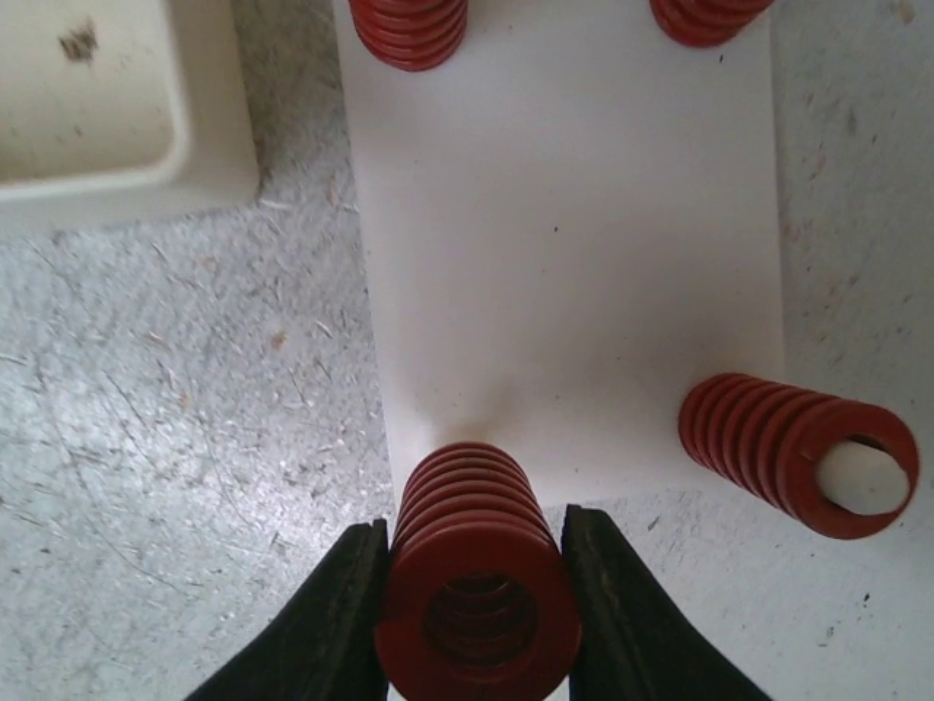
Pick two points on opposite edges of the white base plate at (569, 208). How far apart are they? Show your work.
Physical size ≈ 13.0 cm
Opposite edges: (366, 256), (777, 237)
Size in pixels = √((777 - 366)² + (256 - 237)²) = 411 px
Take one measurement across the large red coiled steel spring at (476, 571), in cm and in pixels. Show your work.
Physical size ≈ 2.6 cm
Opposite edges: (390, 571), (565, 571)
Size in pixels = 565 - 390 = 175 px
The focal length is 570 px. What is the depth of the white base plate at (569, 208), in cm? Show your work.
Distance from the camera = focal length · physical size / size in pixels = 570 · 13.0 / 411 = 18.0 cm
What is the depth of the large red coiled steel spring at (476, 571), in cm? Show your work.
Distance from the camera = focal length · physical size / size in pixels = 570 · 2.6 / 175 = 8.5 cm
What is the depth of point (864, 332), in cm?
18.6
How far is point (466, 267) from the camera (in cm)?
17.0
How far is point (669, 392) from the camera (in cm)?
18.0
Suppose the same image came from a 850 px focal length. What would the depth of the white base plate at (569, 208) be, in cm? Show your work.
Distance from the camera = focal length · physical size / size in pixels = 850 · 13.0 / 411 = 26.9 cm
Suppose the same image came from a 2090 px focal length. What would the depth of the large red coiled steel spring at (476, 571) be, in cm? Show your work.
Distance from the camera = focal length · physical size / size in pixels = 2090 · 2.6 / 175 = 31.1 cm
